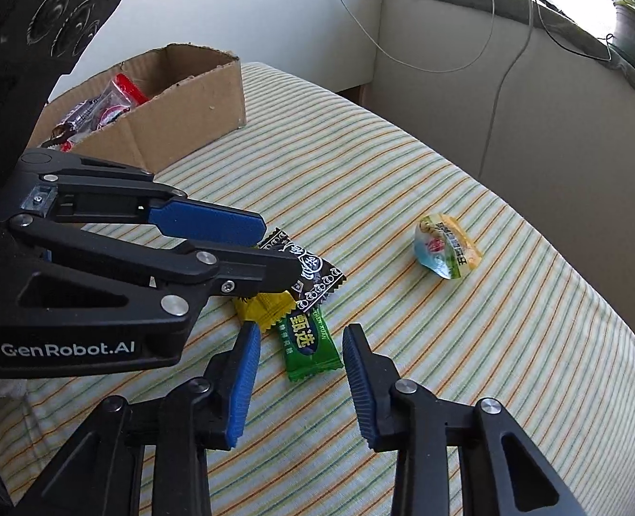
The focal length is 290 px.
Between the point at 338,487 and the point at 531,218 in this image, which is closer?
the point at 338,487

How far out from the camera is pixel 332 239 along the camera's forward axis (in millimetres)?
163

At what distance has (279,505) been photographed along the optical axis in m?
0.087

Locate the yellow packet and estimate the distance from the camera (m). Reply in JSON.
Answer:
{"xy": [265, 311], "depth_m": 0.131}

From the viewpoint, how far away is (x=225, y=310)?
0.137 meters

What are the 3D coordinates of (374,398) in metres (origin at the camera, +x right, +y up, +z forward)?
(0.017, -0.040, 0.076)

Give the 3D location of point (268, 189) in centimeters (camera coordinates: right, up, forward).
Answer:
(-3.2, 4.4, 18.3)

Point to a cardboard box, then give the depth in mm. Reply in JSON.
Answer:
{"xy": [183, 100], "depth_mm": 163}

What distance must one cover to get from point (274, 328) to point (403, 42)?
597 millimetres

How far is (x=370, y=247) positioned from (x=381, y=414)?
10.3 centimetres

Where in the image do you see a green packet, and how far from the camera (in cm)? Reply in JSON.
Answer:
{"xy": [308, 343], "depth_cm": 12.6}

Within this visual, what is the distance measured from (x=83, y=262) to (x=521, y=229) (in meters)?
0.243

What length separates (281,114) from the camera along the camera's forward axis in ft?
0.785

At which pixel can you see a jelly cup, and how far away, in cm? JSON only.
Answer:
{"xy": [447, 252], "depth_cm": 14.1}

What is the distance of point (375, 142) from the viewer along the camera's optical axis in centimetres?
21.4

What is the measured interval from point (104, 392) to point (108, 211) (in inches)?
3.49

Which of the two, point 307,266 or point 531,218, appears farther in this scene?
point 531,218

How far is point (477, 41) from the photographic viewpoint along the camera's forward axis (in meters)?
0.339

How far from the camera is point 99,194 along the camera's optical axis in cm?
9.2

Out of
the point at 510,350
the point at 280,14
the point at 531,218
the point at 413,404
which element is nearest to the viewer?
the point at 413,404

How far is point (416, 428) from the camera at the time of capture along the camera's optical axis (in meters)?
0.061
